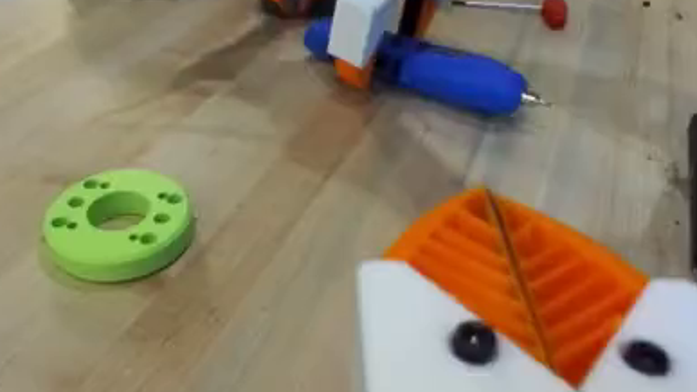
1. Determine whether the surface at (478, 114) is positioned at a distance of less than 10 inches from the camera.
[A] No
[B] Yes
A
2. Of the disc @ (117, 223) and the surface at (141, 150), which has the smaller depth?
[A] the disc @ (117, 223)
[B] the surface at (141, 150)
A
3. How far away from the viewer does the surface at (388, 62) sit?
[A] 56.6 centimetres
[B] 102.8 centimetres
A
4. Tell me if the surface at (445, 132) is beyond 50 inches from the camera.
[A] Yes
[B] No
B
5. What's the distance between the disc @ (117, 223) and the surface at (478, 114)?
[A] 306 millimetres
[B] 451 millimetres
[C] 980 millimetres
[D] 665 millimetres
A
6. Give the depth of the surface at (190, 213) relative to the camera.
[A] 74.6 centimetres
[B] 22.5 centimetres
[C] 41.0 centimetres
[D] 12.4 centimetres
C
